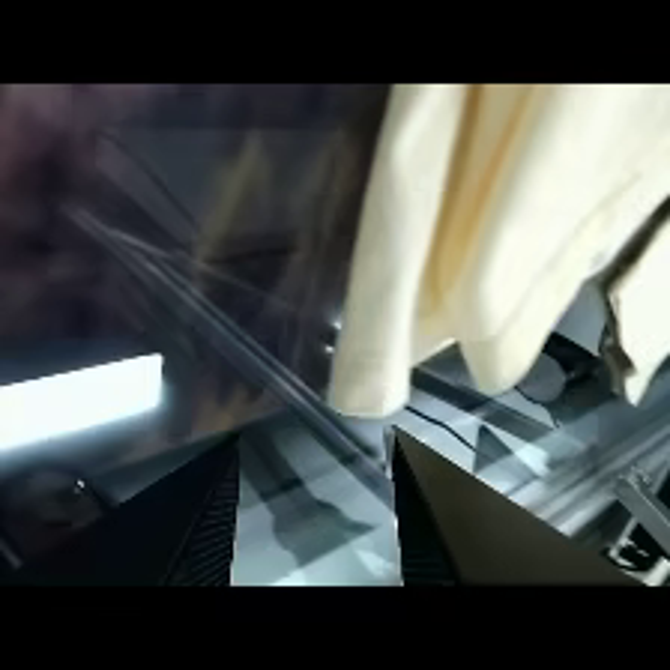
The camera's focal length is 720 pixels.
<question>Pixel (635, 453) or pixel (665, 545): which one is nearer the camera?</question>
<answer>pixel (665, 545)</answer>
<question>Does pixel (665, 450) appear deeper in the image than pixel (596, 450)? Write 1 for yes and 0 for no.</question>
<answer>1</answer>
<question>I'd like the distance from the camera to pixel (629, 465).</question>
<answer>about 59 cm</answer>
